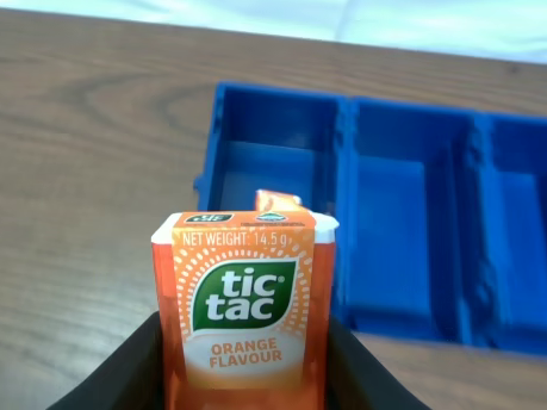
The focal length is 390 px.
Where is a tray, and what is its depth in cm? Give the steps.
Position in the image: (474, 197)
Edge pixels: (402, 338), (428, 107)
Apparent span = √((428 - 402)² + (338 - 107)²) = 232 px
Real span ≈ 18.0 cm
Distance from the camera = focal length × real span / apparent span = 390 × 18.0 / 232 = 30.3 cm
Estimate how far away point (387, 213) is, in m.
0.353
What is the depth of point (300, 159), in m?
0.370
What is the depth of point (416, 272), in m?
0.334
